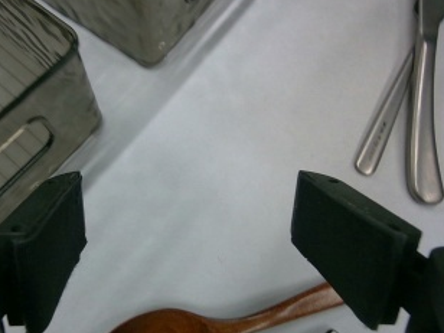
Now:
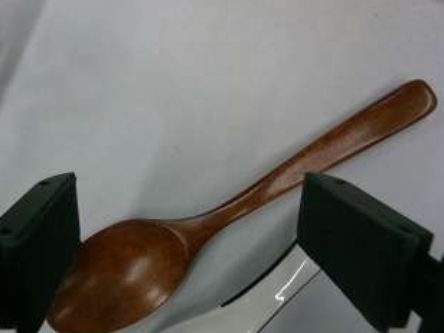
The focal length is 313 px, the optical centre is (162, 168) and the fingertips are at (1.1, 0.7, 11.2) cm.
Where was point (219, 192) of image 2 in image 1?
[248, 303]
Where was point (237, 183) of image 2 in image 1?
[262, 300]
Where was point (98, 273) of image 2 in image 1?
out of view
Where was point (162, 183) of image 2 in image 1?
[204, 284]
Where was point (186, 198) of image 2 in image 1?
[221, 301]
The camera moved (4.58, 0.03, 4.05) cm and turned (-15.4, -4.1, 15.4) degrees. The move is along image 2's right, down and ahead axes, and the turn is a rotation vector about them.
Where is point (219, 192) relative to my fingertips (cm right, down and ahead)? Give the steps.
In image 1: (248, 303)
Lens distortion: small
Without the rotation = (248, 303) rotated by (15.4, 4.1, -15.4) degrees = (287, 186)
Disparity in x = 287 - 219 = 68 px
Pixels from centre = 287 - 162 = 125 px
Depth = (focal length × move right - pixels from centre × move ahead) / disparity = (313 × 4.58 - 125 × 4.05) / 68 = (1433.54 - 506.25) / 68 = 927.29 / 68 = 13.6 cm
Right of the camera = (x - centre x) × depth / focal length = (219 - 162) × 13.6 / 313 = 2.5 cm
Down from the camera = (y - centre y) × depth / focal length = (192 - 168) × 13.6 / 313 = 1.0 cm
From the fingertips = (right, down, depth) - fingertips = (2.5, 1.0, 13.6) - (1.1, 0.7, 11.2) = (1.4, 0.3, 2.4) cm
Between the fingers? no
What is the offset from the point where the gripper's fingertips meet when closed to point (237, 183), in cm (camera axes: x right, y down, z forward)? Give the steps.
In image 1: (262, 300)
Lens distortion: small
Without the rotation = (262, 300) rotated by (15.4, 4.1, -15.4) degrees = (300, 180)
Disparity in x = 300 - 237 = 63 px
Pixels from centre = 300 - 162 = 138 px
Depth = (focal length × move right - pixels from centre × move ahead) / disparity = (313 × 4.58 - 138 × 4.05) / 63 = (1433.54 - 558.9) / 63 = 874.64 / 63 = 13.9 cm
Right of the camera = (x - centre x) × depth / focal length = (237 - 162) × 13.9 / 313 = 3.3 cm
Down from the camera = (y - centre y) × depth / focal length = (183 - 168) × 13.9 / 313 = 0.7 cm
From the fingertips = (right, down, depth) - fingertips = (3.3, 0.7, 13.9) - (1.1, 0.7, 11.2) = (2.2, 0.0, 2.7) cm
Between the fingers? no
